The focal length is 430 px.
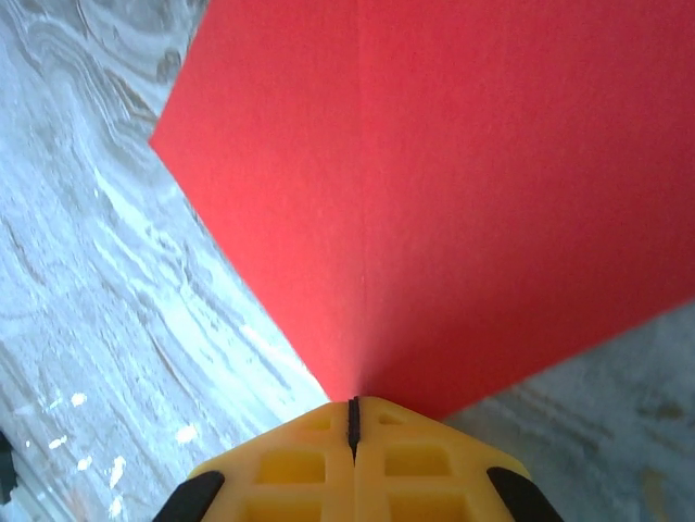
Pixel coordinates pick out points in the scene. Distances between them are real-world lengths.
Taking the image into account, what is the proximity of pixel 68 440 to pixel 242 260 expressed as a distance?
0.191 m

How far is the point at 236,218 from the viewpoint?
0.101 metres

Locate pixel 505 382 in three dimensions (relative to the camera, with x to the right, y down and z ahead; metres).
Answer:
(0.028, 0.021, 0.074)

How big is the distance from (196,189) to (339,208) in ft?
0.143

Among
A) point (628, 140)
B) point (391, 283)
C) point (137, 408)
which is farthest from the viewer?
point (137, 408)

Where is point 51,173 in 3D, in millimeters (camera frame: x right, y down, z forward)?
(-104, -31, 147)

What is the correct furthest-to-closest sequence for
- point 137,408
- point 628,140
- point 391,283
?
point 137,408, point 391,283, point 628,140

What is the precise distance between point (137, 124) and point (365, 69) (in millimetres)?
72

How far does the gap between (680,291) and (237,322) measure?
0.307ft

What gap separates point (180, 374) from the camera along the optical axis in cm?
13.6

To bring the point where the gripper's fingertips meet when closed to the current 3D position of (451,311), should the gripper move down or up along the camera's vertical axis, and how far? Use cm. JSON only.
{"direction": "up", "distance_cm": 2.6}

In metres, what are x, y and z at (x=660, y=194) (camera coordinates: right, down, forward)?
(0.041, -0.009, 0.055)

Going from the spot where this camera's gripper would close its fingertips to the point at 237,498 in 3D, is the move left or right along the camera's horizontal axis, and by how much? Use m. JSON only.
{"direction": "left", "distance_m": 0.016}

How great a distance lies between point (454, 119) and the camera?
67mm

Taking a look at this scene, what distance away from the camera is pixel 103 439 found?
19.1 centimetres

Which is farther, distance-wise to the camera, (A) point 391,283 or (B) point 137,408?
(B) point 137,408

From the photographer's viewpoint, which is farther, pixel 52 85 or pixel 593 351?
pixel 52 85

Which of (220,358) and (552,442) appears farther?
(220,358)

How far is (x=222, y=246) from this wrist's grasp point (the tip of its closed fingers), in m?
0.053

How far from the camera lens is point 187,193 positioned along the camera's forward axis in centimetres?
10.9

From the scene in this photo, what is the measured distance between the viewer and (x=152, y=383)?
149 millimetres

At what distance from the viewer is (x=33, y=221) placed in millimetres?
167

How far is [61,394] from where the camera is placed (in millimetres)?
205

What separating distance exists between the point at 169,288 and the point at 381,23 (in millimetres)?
94

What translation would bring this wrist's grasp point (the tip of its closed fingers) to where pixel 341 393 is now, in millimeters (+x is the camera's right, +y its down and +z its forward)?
(-3, -5, 4)

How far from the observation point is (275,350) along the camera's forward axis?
107 millimetres

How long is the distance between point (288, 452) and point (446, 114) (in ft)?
0.201
